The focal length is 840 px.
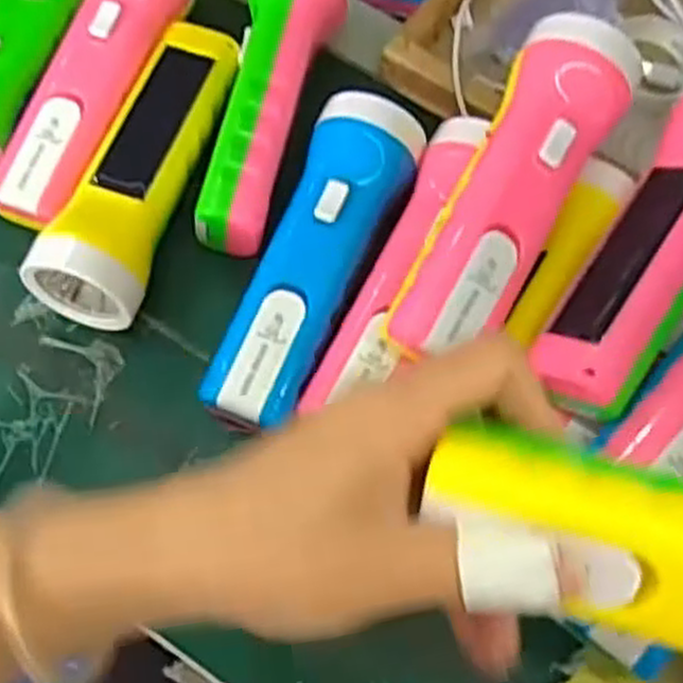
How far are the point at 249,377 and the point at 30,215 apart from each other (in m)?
0.132

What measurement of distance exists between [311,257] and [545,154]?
0.109m

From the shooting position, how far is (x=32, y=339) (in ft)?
1.295

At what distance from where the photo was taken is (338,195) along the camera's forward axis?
15.14 inches

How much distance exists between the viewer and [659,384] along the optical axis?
1.104ft

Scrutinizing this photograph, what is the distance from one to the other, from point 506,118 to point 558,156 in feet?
0.092

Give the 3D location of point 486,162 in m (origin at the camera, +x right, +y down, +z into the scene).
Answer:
(0.061, -0.076, 0.360)

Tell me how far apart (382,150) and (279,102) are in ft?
0.179

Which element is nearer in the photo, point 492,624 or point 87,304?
point 492,624

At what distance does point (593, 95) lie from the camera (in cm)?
35.9

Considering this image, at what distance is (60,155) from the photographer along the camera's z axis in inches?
15.49

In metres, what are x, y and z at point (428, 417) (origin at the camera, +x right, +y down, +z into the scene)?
(0.024, 0.020, 0.229)

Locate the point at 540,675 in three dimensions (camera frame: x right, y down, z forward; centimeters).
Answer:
(8.2, 13.8, 35.3)

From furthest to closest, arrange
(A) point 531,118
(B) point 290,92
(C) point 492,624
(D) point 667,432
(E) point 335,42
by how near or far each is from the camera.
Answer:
(E) point 335,42
(B) point 290,92
(A) point 531,118
(D) point 667,432
(C) point 492,624

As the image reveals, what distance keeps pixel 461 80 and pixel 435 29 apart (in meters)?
0.039

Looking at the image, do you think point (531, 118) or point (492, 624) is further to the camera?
point (531, 118)

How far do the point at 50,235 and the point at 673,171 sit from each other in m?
0.272

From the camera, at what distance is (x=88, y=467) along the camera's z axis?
14.83 inches

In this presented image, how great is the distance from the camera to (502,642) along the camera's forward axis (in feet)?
0.814

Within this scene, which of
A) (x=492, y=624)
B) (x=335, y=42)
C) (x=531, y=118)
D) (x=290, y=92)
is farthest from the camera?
(x=335, y=42)

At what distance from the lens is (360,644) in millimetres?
356

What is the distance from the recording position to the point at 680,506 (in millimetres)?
217

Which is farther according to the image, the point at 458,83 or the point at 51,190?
the point at 458,83
